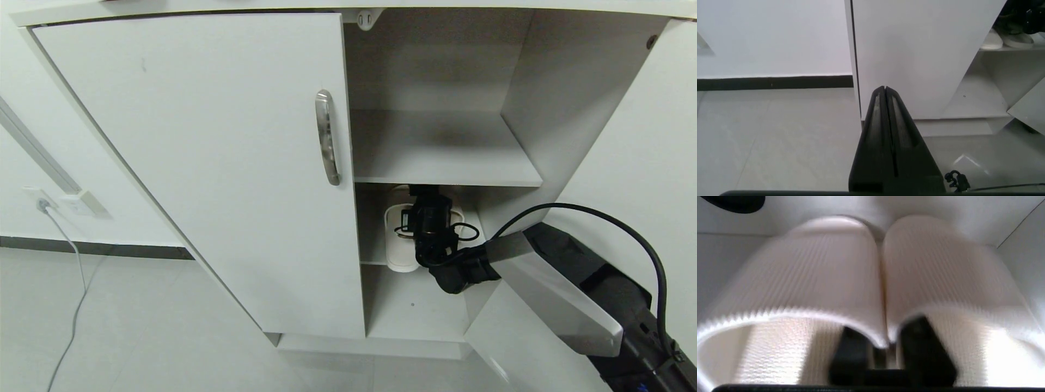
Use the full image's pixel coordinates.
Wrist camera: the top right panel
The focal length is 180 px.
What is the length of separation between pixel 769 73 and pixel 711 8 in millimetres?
246

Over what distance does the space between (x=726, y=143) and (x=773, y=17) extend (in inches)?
17.71

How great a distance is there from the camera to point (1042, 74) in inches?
16.34

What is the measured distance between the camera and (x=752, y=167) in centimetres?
55.9

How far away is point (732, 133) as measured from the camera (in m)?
0.626

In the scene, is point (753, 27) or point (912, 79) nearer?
point (912, 79)

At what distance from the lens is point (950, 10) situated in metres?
0.269

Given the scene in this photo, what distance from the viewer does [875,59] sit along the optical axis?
33.6 cm

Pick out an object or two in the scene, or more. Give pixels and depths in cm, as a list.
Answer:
- floor [778, 141]: 60.7 cm

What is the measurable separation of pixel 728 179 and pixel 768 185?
0.127 m

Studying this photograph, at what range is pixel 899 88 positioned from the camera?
1.322ft

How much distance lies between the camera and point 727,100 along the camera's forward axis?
70.7cm

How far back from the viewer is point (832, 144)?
601 mm

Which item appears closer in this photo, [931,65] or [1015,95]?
[931,65]

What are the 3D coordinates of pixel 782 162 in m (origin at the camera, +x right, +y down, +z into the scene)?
(-0.279, 0.197, 0.567)

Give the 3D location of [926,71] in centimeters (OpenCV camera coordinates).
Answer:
(11.5, -6.0, 36.4)

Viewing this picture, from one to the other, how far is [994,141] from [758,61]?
0.880 meters

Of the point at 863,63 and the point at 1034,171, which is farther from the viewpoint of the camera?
the point at 1034,171
